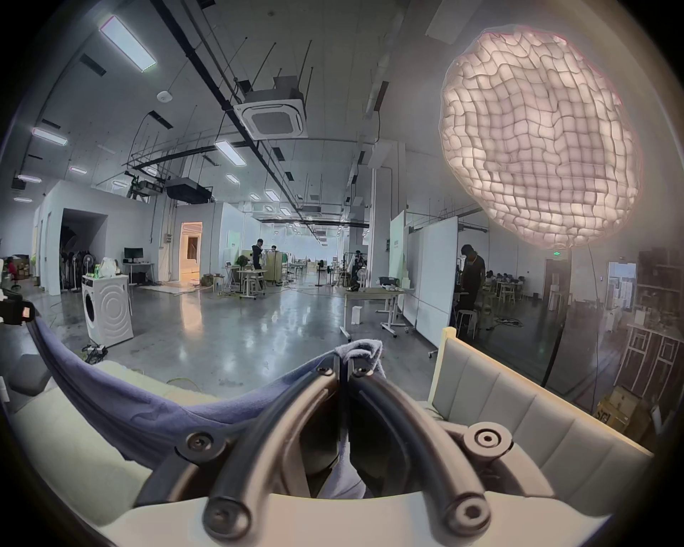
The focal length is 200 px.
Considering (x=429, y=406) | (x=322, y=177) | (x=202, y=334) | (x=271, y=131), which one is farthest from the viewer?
(x=322, y=177)

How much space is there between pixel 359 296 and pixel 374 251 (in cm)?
301.4

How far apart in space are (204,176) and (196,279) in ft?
12.07

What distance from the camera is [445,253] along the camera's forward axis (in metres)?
2.45

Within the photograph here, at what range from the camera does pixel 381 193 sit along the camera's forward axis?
5708 millimetres

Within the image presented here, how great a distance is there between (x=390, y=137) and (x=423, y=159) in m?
1.64

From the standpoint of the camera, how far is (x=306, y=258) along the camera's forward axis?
6748mm

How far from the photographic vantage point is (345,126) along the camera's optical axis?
471.7 centimetres

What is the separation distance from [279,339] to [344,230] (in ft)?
16.17

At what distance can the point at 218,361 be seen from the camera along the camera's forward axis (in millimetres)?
1849

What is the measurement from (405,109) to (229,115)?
13.052ft

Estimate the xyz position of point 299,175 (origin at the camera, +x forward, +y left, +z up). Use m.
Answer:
(6.860, 1.581, 3.662)

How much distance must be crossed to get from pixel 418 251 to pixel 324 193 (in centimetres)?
521.5

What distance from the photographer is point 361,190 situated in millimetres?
6791

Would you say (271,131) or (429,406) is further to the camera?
(271,131)

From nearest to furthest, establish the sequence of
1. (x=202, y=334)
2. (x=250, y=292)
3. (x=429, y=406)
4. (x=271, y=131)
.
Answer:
(x=429, y=406) → (x=202, y=334) → (x=271, y=131) → (x=250, y=292)

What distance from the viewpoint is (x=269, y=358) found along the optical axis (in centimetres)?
213.4

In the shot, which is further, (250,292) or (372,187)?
(372,187)

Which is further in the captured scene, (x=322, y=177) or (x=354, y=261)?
(x=322, y=177)

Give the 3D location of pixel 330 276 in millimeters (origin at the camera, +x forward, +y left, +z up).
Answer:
(6674, 361, -90)

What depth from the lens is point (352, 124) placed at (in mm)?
4608

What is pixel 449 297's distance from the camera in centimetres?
230.3

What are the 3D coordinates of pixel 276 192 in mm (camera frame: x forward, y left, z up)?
(6986, 2428, 3050)
